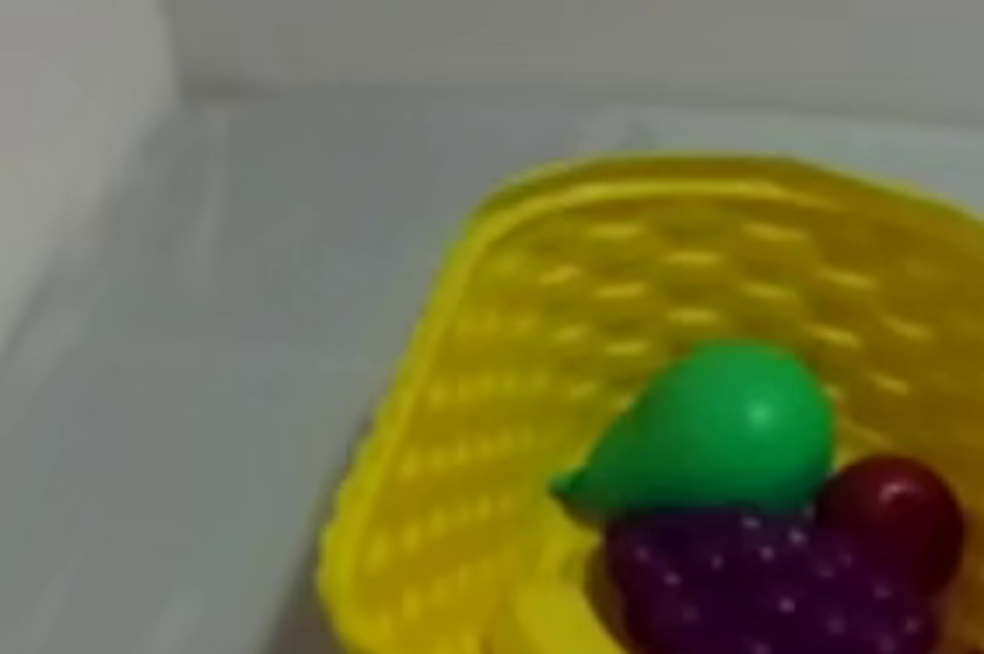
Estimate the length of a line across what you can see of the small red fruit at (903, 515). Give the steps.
Physical size ~ 4.4 cm
Edges: (837, 472), (957, 551)
Size in pixels = sqrt((957 - 837)**2 + (551 - 472)**2) = 144 px
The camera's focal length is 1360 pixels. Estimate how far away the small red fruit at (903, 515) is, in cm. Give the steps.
Depth = focal length * physical size / size in pixels = 1360 * 4.4 / 144 = 41.6 cm
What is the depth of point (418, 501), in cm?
36.3
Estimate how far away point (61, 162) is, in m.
0.572
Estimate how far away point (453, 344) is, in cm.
38.7
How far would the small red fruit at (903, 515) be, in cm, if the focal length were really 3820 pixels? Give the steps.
Depth = focal length * physical size / size in pixels = 3820 * 4.4 / 144 = 116.7 cm
